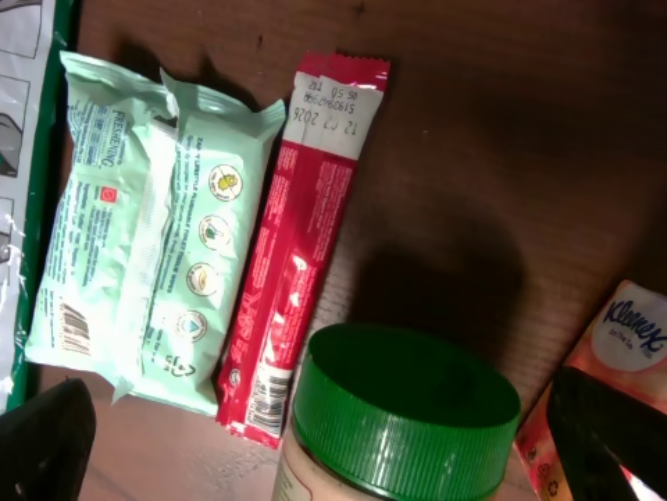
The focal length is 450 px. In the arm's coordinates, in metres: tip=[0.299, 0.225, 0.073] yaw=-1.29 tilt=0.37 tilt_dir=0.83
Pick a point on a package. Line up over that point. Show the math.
Package: pixel (338, 81)
Spot straight below the gripper: (335, 358)
Error right in the picture ≈ -0.005 m
Error up in the picture ≈ 0.086 m
Picture right, in the arm's axes = (cos(yaw), sin(yaw)) = (cos(-1.29), sin(-1.29)) = (0.277, -0.961)
Picture up, in the arm's axes = (-sin(yaw), cos(yaw)) = (0.961, 0.277)
Move = error right × picture right + error up × picture up = -0.005 × (0.277, -0.961) + 0.086 × (0.961, 0.277) = (0.081, 0.029) m
New position = tip + move = (0.299, 0.225) + (0.081, 0.029) = (0.380, 0.254) m
Length of the move = √(0.081² + 0.029²) = 0.086 m
Already lined up (within 0.02 m)? 0.086 ≥ 0.02, so no
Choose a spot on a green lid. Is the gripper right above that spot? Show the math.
Green lid: pixel (406, 409)
Spot straight below the gripper: (335, 358)
Error right in the picture ≈ 0.021 m
Error up in the picture ≈ -0.007 m
Picture right, in the arm's axes = (cos(yaw), sin(yaw)) = (cos(-1.29), sin(-1.29)) = (0.277, -0.961)
Picture up, in the arm's axes = (-sin(yaw), cos(yaw)) = (0.961, 0.277)
Move = error right × picture right + error up × picture up = 0.021 × (0.277, -0.961) + (-0.007) × (0.961, 0.277) = (-0.001, -0.022) m
New position = tip + move = (0.299, 0.225) + (-0.001, -0.022) = (0.298, 0.203) m
Length of the move = √((-0.001)² + (-0.022)²) = 0.022 m
Lined up (within 0.02 m)? 0.022 ≥ 0.02, so no
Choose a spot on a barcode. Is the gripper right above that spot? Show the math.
Barcode: pixel (75, 331)
Spot straight below the gripper: (335, 358)
Error right in the picture ≈ -0.106 m
Error up in the picture ≈ -0.007 m (measured in the arm's xy plane; from this camera angle, the point appears above the landing spot)
Picture right, in the arm's axes = (cos(yaw), sin(yaw)) = (cos(-1.29), sin(-1.29)) = (0.277, -0.961)
Picture up, in the arm's axes = (-sin(yaw), cos(yaw)) = (0.961, 0.277)
Move = error right × picture right + error up × picture up = -0.106 × (0.277, -0.961) + (-0.007) × (0.961, 0.277) = (-0.036, 0.100) m
New position = tip + move = (0.299, 0.225) + (-0.036, 0.100) = (0.263, 0.325) m
Length of the move = √((-0.036)² + 0.100²) = 0.106 m
Lined up (within 0.02 m)? 0.106 ≥ 0.02, so no
